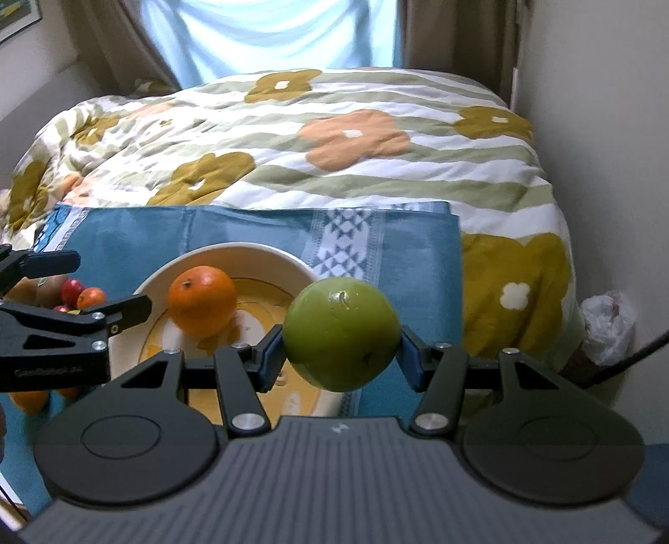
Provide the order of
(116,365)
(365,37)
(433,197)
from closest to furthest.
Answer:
(116,365), (433,197), (365,37)

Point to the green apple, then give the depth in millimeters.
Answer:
(341, 333), 110 millimeters

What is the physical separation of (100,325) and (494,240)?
1.779ft

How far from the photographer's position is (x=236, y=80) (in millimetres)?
1074

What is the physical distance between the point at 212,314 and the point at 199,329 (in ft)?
0.06

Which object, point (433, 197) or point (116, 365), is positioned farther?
point (433, 197)

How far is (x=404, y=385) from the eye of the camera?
0.20 metres

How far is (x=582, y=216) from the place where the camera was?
65.0 cm

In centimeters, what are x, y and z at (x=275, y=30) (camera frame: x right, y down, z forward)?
(-29.5, -106.7, 117.0)

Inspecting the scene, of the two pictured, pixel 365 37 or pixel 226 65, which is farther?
pixel 226 65

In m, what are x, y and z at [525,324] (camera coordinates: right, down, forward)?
(0.290, 0.104, 0.414)

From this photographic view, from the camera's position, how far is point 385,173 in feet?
2.14

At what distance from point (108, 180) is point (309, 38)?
106.4 centimetres

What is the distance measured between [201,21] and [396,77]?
1.06m

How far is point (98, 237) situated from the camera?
0.34m

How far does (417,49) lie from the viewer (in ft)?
3.43

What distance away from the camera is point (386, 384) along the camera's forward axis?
0.659 ft

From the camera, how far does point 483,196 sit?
0.56m
